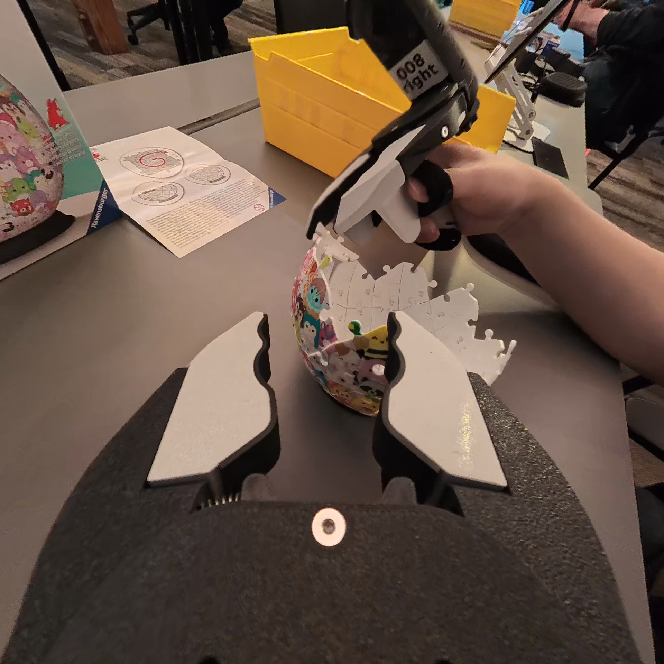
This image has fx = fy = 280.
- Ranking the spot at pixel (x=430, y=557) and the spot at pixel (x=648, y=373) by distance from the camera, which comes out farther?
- The spot at pixel (x=648, y=373).
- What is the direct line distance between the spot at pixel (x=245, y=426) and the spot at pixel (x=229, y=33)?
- 161.0 in.
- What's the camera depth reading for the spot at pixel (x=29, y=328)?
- 7.9 in.
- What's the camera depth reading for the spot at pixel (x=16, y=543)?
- 5.5 in.
